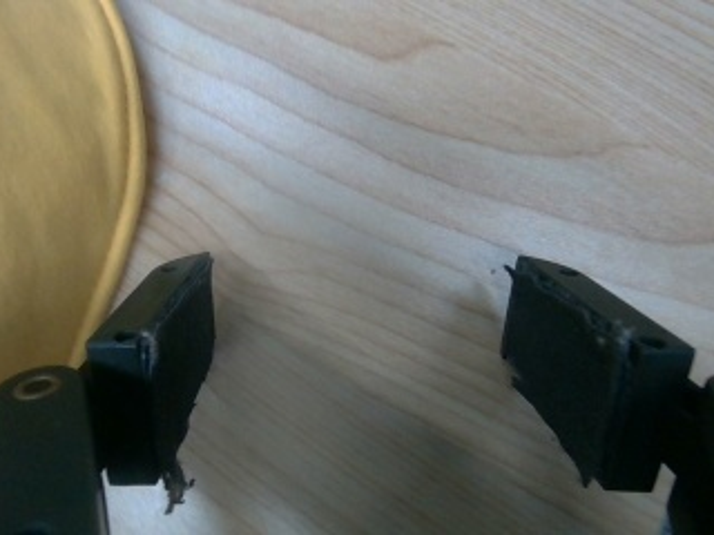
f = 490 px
The point at (668, 92) has a depth from the camera of 13 cm.
As far as I can tell, the point at (581, 415) is 7 cm from the camera.
The range from the camera to the point at (639, 217) is 12 cm.
The estimated distance from the point at (668, 92) to the point at (581, 415) is 10 cm.
From where the picture was taken, the point at (480, 275) is about 11 cm away.
Going straight from the point at (480, 275) to the point at (280, 221) covers 5 cm.
